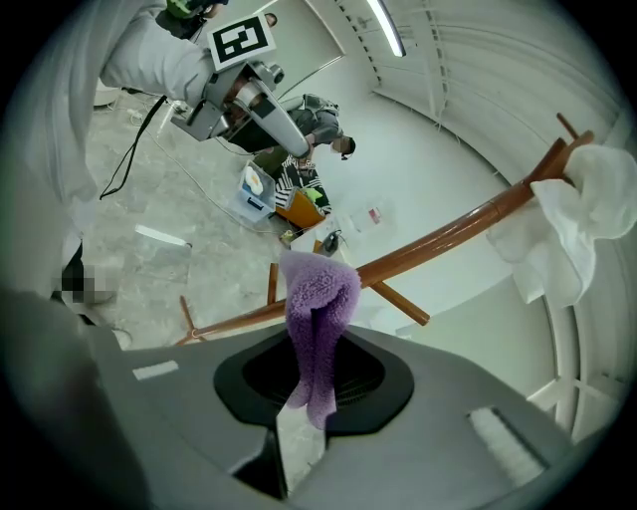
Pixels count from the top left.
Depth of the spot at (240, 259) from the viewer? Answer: 120.0 cm.
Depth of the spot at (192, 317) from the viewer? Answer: 70.3 cm.
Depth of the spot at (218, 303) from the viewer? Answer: 88.6 cm.
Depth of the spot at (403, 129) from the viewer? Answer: 178.5 cm.
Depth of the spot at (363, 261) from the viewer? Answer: 163.9 cm.
